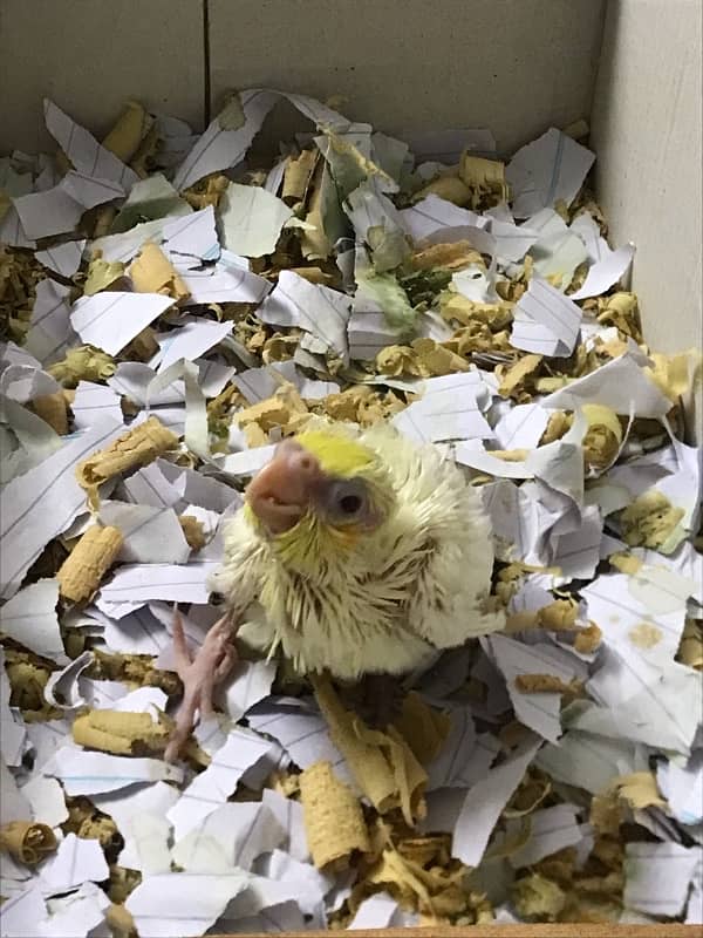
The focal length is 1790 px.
Question: Relative to the camera, is the cockatiel chick at (357, 555) nearer than the spot at pixel (500, 340)?
Answer: Yes

Question: Which is the far one, the spot at pixel (176, 733) or the spot at pixel (397, 172)?
Answer: It's the spot at pixel (397, 172).

Question: the camera and the curled paper shaving at (375, 758) less than 20 centimetres apart?
Answer: No

